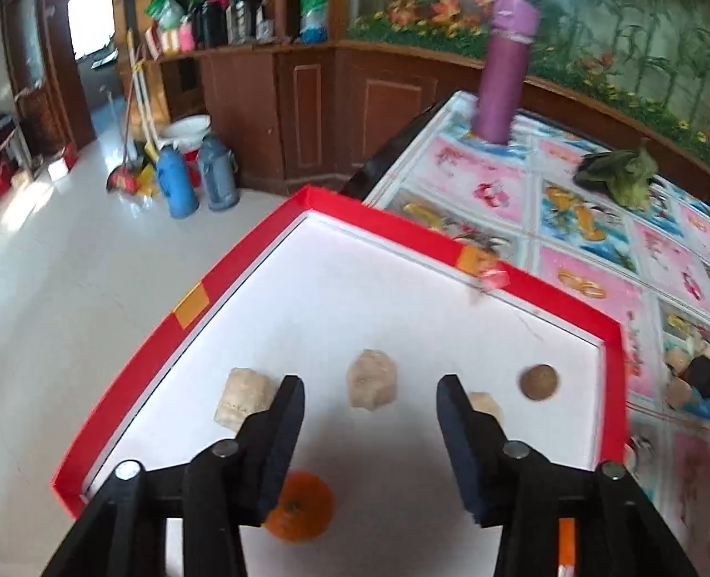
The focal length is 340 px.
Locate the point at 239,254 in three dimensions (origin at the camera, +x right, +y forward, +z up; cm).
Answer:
(-7.2, 20.4, 2.1)

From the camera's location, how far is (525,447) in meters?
0.07

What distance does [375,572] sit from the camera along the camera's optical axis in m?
0.11

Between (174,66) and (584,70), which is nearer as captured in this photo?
(584,70)

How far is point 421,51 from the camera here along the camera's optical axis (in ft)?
3.26

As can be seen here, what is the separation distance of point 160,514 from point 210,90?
162.1cm

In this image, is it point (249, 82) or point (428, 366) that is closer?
point (428, 366)

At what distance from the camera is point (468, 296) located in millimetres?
226

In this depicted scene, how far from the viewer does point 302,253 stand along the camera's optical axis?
0.24 metres

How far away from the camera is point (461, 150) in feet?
1.29

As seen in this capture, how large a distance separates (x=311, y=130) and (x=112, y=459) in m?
1.45

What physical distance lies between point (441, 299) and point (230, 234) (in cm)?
134.7

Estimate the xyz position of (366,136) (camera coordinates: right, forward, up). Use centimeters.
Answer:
(4.4, 135.3, 64.6)

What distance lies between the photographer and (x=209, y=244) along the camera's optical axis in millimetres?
1360

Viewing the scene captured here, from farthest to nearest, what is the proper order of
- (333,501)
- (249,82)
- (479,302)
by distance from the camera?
1. (249,82)
2. (479,302)
3. (333,501)

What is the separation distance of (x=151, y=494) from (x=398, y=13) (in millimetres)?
1432

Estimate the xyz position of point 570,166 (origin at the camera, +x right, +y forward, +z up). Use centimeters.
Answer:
(31.3, 40.4, 18.2)

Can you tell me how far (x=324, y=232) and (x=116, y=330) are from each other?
1208 mm

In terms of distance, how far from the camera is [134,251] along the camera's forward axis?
4.365 feet

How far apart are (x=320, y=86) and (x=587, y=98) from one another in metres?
1.04

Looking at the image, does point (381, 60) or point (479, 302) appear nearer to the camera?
point (479, 302)

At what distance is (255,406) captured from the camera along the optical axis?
142 mm

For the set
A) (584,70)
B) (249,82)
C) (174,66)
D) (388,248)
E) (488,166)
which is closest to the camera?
(388,248)
